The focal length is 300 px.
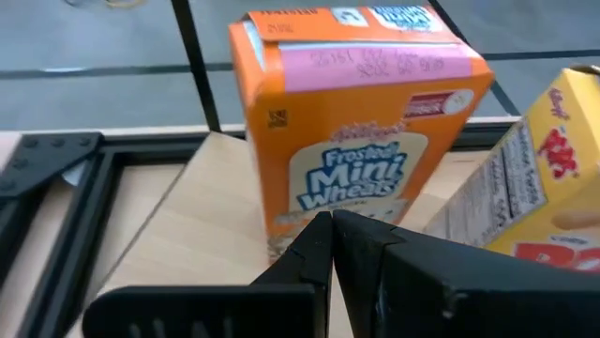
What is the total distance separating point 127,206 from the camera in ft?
0.747

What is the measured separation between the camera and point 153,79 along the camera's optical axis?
5.275 feet

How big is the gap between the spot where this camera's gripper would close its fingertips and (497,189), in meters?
0.064

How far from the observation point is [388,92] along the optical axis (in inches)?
3.20

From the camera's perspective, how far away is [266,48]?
0.256 feet

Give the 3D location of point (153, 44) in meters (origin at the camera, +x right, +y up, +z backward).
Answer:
(-0.908, 0.772, -1.827)

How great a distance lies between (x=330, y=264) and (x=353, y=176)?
0.045 m

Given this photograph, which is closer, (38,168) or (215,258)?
(215,258)

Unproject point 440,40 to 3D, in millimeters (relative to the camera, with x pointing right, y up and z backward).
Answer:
(39, 37, -86)

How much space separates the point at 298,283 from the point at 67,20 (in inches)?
103.73

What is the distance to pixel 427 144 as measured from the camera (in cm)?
10.2

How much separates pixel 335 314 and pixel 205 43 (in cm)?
195.9

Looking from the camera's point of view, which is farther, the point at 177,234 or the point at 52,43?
the point at 52,43

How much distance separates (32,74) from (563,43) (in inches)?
118.57

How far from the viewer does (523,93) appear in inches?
60.16

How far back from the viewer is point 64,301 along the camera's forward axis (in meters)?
0.174

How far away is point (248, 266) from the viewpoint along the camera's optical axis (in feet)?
0.580

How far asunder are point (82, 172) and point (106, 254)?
0.066 m

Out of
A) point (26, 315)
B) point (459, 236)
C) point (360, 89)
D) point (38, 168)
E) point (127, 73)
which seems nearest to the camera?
point (360, 89)

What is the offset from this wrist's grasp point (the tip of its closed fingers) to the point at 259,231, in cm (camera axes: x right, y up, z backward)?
(-3.8, -1.8, -8.1)

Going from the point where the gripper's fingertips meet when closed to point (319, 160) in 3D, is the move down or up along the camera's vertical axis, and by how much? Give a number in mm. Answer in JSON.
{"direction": "up", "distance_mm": 23}

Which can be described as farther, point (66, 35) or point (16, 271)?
point (66, 35)

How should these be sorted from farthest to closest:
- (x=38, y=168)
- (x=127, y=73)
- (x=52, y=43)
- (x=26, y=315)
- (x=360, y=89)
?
(x=52, y=43)
(x=127, y=73)
(x=38, y=168)
(x=26, y=315)
(x=360, y=89)

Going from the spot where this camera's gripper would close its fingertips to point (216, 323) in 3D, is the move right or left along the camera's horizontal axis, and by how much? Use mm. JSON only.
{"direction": "left", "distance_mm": 21}

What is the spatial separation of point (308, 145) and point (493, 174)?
0.078 m

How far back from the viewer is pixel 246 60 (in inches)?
3.19

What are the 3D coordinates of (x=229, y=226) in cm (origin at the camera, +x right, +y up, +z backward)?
(-4.6, -3.4, -19.2)
